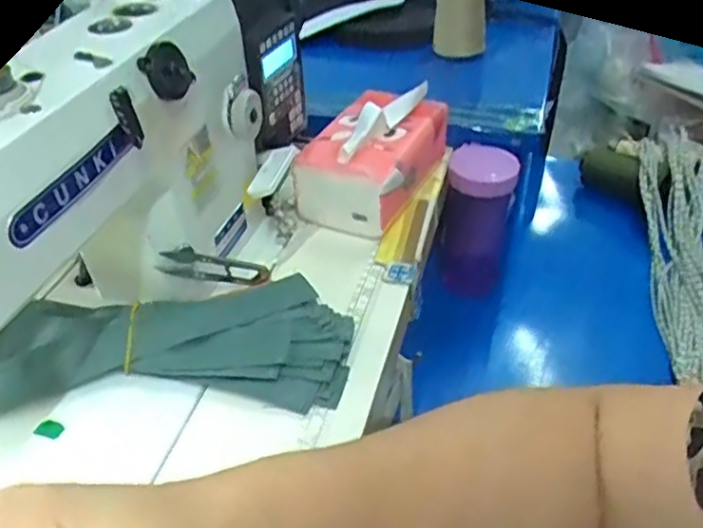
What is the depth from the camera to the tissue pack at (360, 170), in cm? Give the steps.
Edges: (426, 82), (317, 224)
Actual size across the view ≈ 18.1 cm
Size in pixels = sqrt((426 - 317)^2 + (224 - 82)^2) = 179 px
Focal length ≈ 680 px
Depth = focal length * actual size / size in pixels = 680 * 18.1 / 179 = 68.8 cm
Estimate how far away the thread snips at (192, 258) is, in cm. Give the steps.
Edges: (159, 254), (269, 277)
Actual size across the view ≈ 9.3 cm
Size in pixels = sqrt((269 - 159)^2 + (277 - 254)^2) = 112 px
Depth = focal length * actual size / size in pixels = 680 * 9.3 / 112 = 56.5 cm
